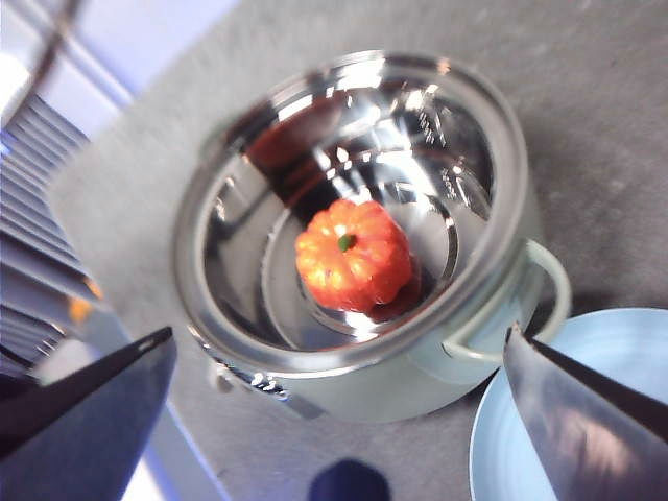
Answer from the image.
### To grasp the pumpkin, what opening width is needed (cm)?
7.2 cm

